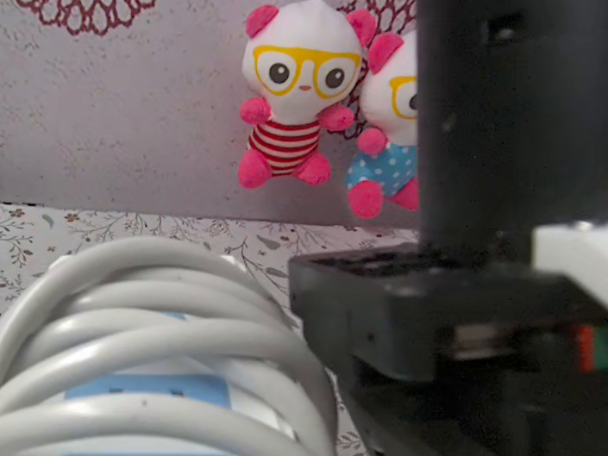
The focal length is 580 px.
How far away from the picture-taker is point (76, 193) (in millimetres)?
743

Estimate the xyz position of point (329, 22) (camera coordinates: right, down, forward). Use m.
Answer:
(0.016, -0.198, 0.675)

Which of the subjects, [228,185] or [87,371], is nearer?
[87,371]

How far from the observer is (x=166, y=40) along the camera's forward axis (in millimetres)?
691

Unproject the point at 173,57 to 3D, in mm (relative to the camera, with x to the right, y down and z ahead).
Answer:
(-160, -187, 701)

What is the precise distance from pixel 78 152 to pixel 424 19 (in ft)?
2.151

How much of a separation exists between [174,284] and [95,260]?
0.056ft

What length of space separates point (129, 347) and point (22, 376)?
0.76 inches

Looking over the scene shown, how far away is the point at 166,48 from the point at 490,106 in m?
0.622

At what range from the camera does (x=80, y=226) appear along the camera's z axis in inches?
25.09

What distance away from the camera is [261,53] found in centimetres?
67.0

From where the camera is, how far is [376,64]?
71.5 cm

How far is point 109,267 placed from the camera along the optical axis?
0.373 ft

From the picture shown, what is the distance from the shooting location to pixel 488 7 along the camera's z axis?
0.433 ft

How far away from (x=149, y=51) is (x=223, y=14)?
0.092 meters

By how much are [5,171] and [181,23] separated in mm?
281

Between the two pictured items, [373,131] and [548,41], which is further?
[373,131]

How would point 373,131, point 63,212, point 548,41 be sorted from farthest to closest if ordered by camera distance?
point 373,131 > point 63,212 > point 548,41

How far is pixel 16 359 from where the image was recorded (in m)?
0.099

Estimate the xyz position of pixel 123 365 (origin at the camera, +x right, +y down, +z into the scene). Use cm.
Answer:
(-3.2, 2.3, 9.7)

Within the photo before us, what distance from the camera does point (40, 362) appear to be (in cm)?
9.3

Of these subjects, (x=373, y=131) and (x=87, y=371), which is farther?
(x=373, y=131)

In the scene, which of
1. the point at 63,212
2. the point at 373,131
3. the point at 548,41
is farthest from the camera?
the point at 373,131
